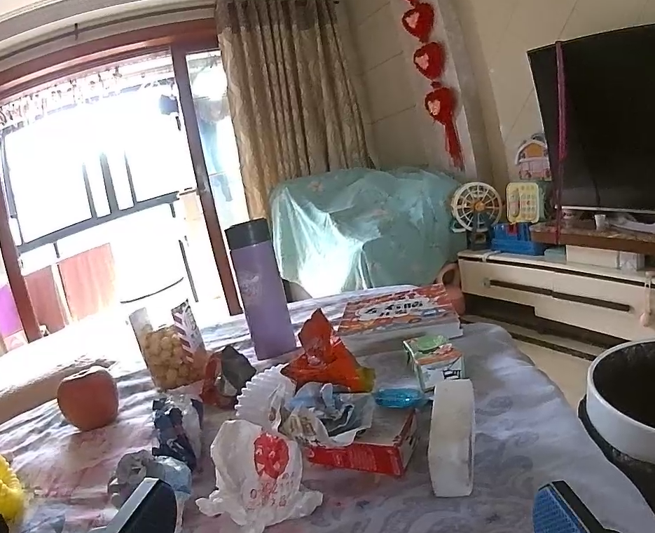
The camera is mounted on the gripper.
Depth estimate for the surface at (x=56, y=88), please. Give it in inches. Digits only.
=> 92.1
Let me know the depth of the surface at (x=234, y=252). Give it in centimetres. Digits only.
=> 54.6
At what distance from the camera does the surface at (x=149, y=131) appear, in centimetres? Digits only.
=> 298.2
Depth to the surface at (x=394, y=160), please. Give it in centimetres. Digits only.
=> 257.6
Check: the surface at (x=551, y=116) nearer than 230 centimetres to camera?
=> yes
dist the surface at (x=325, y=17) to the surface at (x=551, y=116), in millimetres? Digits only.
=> 1679
